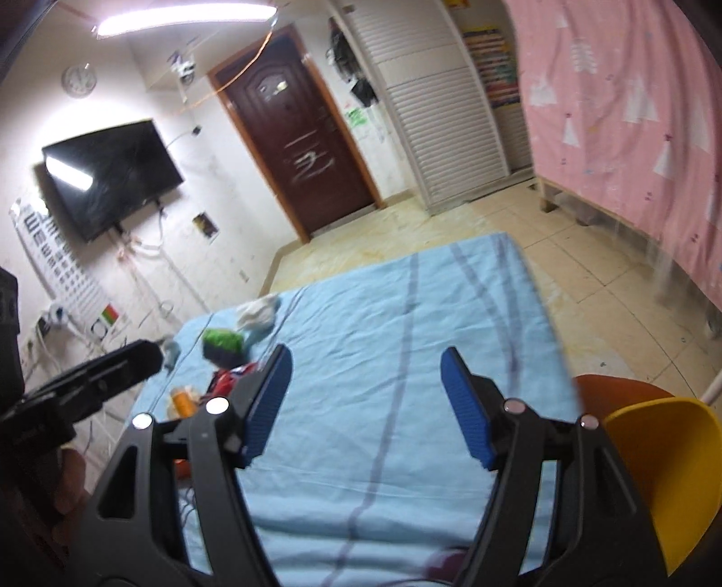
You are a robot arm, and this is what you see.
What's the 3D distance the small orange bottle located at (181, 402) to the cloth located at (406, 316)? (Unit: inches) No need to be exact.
9 inches
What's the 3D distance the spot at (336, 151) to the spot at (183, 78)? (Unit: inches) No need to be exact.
61 inches
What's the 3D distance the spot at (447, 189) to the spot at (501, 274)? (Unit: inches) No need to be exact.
76 inches
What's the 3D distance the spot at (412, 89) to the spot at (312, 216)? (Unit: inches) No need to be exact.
61 inches
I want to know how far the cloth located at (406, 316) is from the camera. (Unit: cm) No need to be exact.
25 centimetres
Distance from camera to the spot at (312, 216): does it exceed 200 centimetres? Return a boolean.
True
